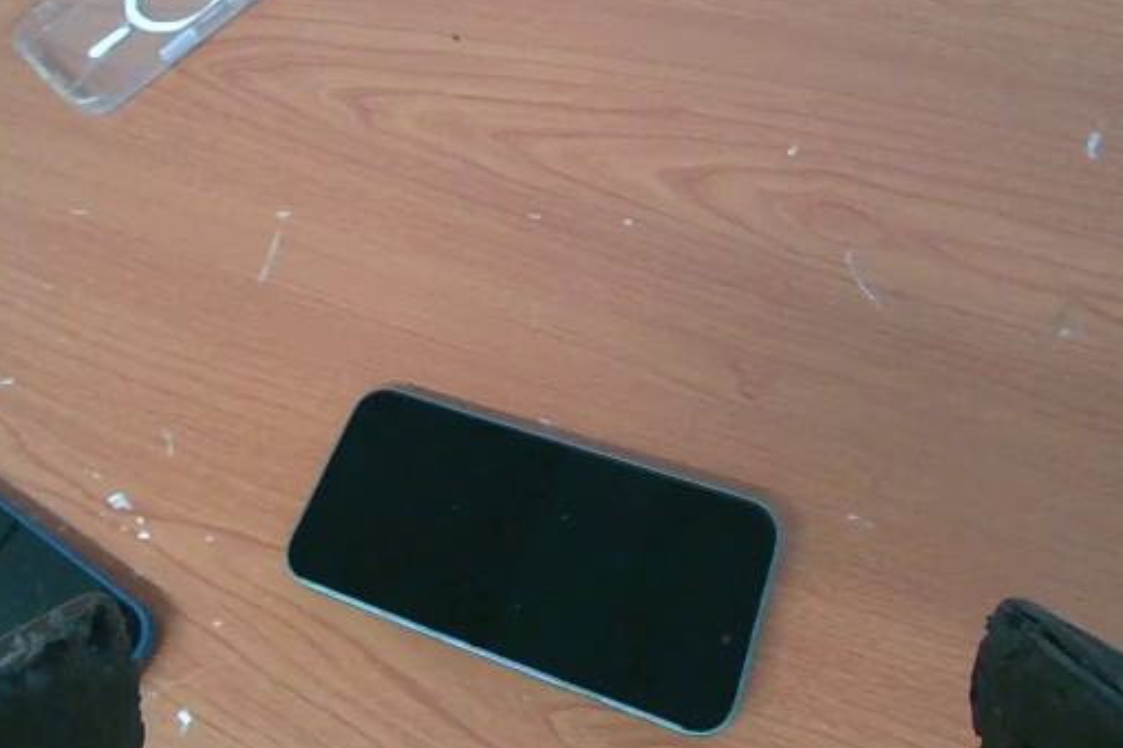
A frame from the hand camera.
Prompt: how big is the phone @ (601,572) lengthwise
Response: 14.6 centimetres

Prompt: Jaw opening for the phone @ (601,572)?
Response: 7.0 centimetres

